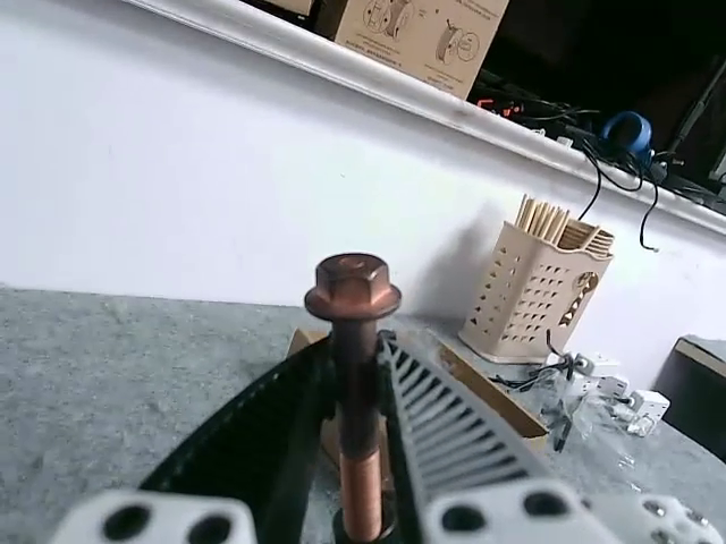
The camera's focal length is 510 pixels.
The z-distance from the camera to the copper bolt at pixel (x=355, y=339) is 115 mm.
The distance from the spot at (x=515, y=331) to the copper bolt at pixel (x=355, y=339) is 528 mm.
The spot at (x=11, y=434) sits 280 mm from the camera.
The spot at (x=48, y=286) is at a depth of 430 mm.
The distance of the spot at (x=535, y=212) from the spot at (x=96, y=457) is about 550 mm.
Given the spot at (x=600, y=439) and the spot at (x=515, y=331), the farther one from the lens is the spot at (x=515, y=331).
